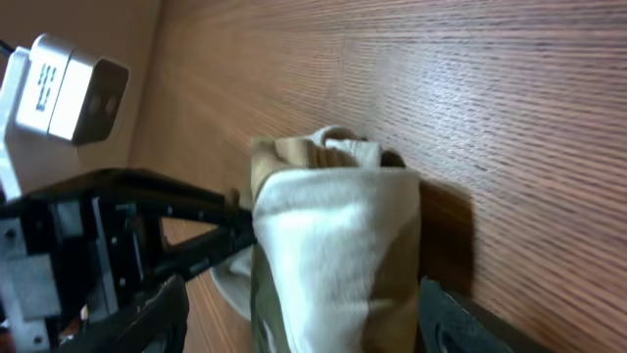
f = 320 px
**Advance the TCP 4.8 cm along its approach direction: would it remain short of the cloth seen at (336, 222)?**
no

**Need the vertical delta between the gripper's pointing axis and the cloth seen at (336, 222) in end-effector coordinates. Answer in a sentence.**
The tool-frame vertical offset from the gripper line to the cloth seen at (336, 222) comes out to 0.6 cm up.

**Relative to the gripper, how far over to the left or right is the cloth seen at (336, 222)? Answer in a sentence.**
Centering the tool tip on the cloth seen at (336, 222) calls for a sideways translation of 1.0 cm to the right.

